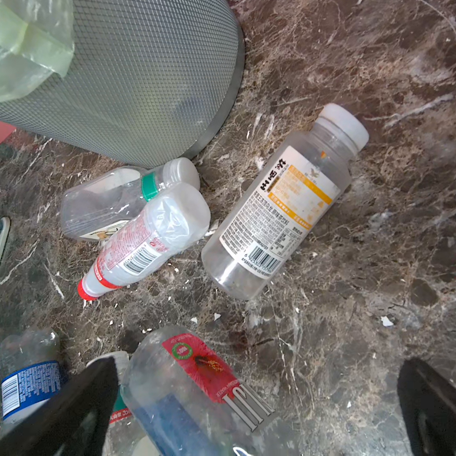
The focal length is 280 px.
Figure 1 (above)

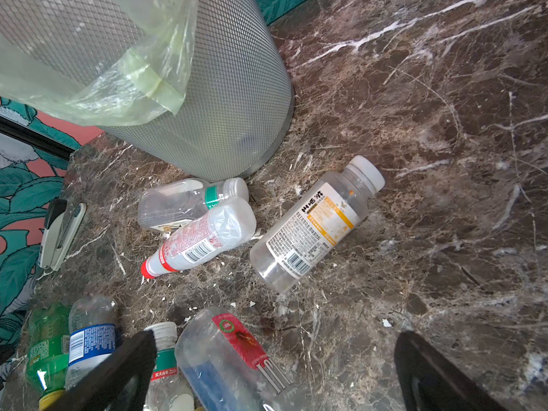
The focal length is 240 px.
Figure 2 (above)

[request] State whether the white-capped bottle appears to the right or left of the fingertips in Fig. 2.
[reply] left
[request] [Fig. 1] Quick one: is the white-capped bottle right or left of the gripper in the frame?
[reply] right
